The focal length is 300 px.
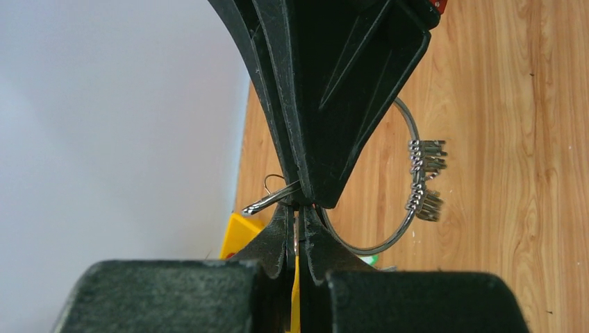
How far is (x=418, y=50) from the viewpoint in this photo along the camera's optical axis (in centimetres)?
11.6

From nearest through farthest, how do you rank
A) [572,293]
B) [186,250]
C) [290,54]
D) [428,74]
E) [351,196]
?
1. [290,54]
2. [572,293]
3. [428,74]
4. [351,196]
5. [186,250]

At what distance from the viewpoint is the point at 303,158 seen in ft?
0.36

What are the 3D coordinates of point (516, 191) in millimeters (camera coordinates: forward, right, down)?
(341, 248, 25)

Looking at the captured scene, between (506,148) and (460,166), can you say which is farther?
(460,166)

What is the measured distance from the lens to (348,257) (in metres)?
0.08

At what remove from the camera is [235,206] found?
0.79m

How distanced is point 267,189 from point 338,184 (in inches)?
23.00

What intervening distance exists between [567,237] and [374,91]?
0.32 meters

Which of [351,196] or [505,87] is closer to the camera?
[505,87]

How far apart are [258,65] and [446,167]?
1.181 feet

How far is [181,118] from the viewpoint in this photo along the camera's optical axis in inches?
28.88

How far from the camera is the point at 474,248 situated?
0.36 meters

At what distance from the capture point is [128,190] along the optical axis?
64.9cm

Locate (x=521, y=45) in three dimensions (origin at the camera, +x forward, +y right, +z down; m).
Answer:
(0.362, 0.271, -0.152)

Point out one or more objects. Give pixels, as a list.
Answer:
- keyring (408, 118)
- keys (417, 187)

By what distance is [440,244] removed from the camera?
1.288 ft

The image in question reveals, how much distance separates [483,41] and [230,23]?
0.40 metres
